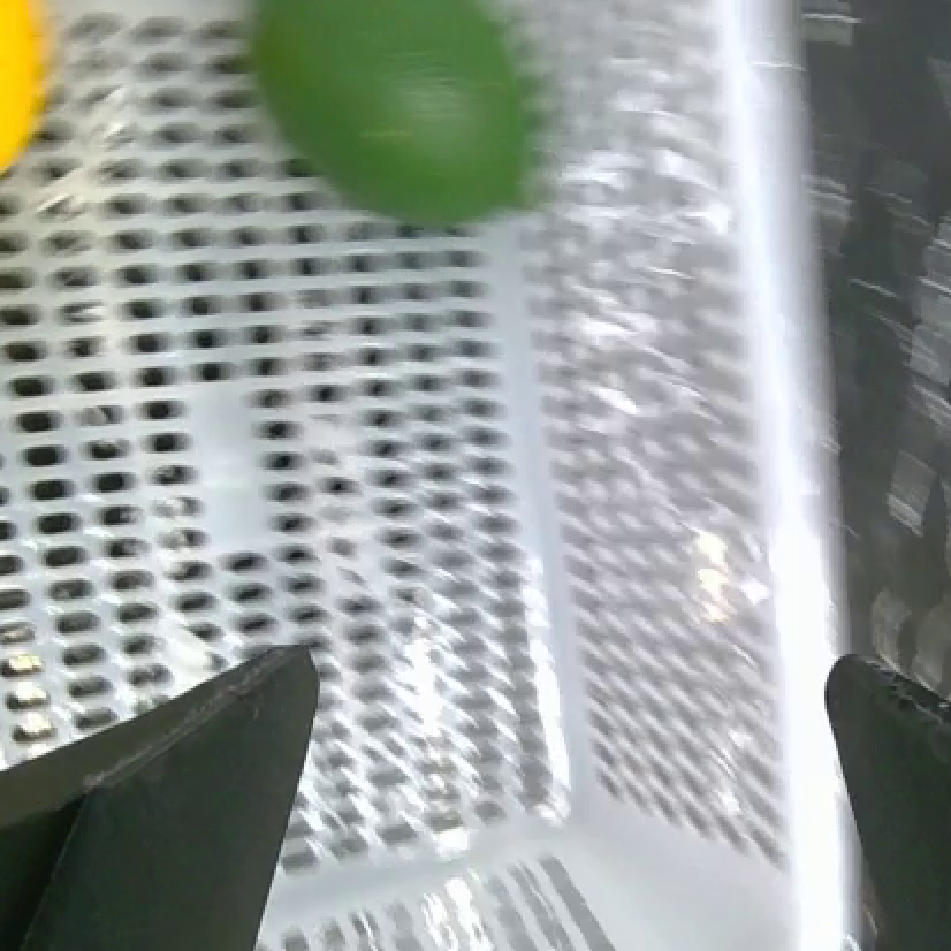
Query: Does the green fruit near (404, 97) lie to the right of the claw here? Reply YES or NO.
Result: NO
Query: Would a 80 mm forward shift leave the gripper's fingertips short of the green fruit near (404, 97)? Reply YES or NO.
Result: YES
